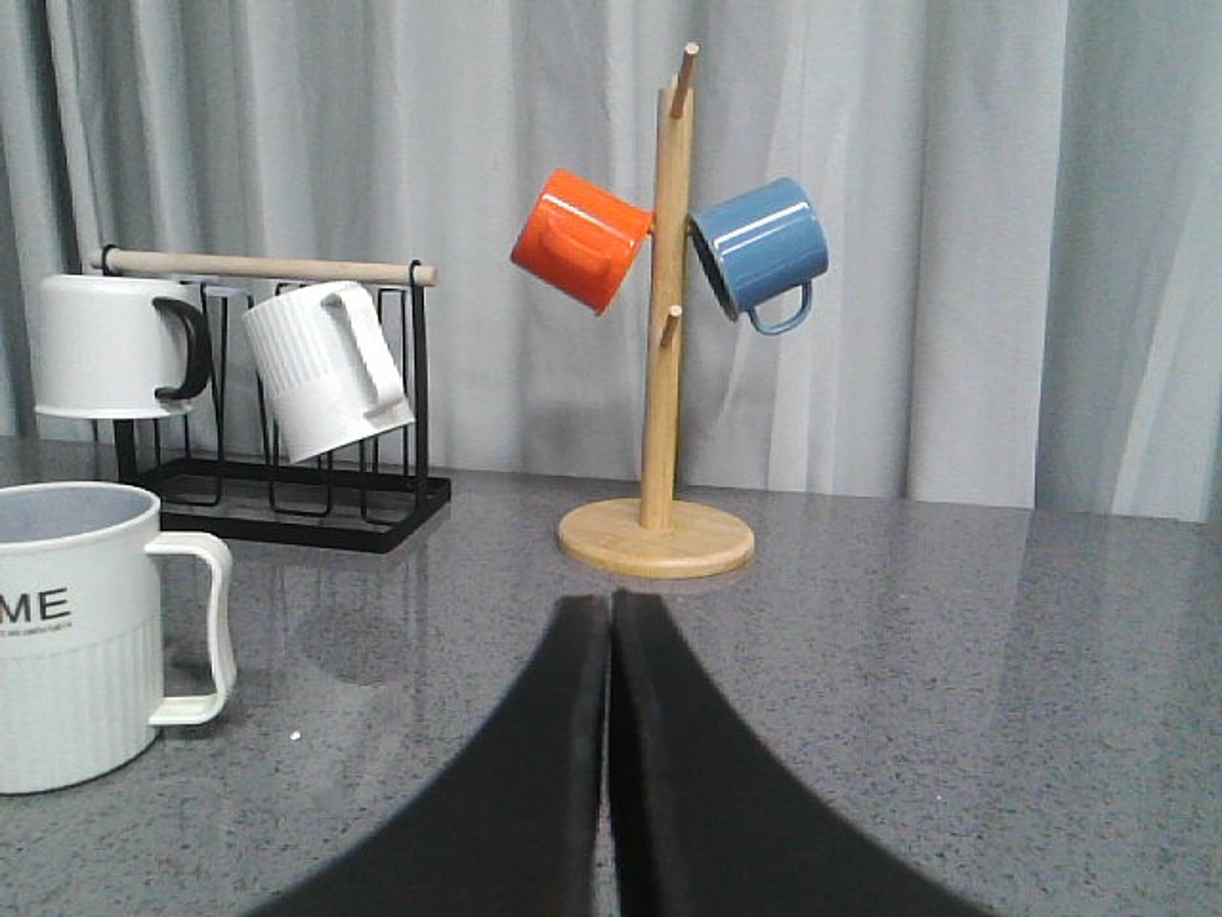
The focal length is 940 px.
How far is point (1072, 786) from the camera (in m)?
0.377
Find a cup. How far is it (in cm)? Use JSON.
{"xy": [86, 633], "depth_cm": 33.7}
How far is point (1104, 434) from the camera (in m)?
0.718
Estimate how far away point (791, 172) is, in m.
0.705
